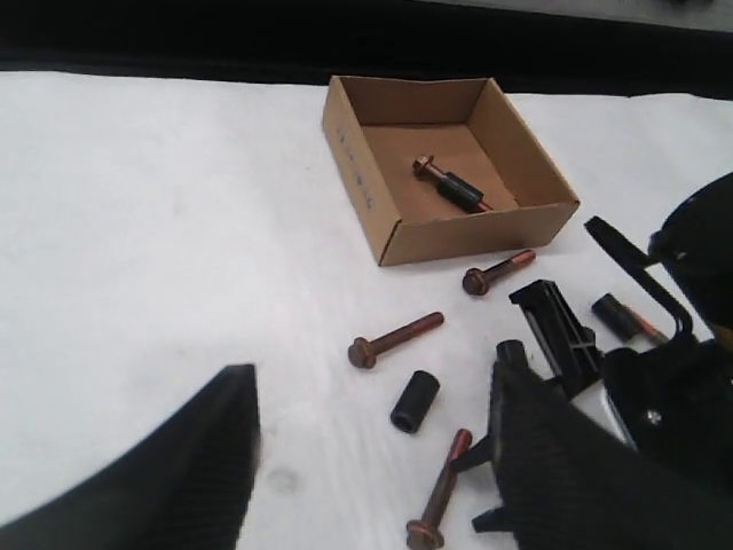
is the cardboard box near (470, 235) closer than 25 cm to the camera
no
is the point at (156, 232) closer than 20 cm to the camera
no
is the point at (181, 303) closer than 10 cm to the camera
no
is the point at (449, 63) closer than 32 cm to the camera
no
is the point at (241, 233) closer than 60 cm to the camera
yes
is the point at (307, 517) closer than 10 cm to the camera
no
